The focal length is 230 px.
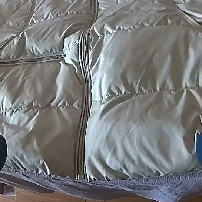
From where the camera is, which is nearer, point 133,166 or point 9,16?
point 133,166

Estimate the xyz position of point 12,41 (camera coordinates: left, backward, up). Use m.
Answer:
(0.162, -0.386, 0.106)

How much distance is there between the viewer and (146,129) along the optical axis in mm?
243

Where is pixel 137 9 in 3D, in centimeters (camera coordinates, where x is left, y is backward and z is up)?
(-6.1, -35.3, 15.0)

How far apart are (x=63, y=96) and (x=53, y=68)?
0.061 m

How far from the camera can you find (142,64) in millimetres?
283

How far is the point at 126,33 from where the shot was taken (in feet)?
1.015

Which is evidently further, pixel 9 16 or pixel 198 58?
pixel 9 16

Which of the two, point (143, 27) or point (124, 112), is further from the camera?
point (143, 27)

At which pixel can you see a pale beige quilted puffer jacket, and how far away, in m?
(132, 72), 0.281 m

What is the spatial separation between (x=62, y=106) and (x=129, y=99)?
97 millimetres

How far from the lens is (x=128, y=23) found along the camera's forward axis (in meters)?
0.324

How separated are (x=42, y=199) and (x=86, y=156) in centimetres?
98.7

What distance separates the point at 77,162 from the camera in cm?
26.8

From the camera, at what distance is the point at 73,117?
0.976ft

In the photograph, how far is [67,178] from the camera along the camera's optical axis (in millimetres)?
264

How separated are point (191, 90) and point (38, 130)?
7.65 inches

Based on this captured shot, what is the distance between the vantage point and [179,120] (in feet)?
0.767
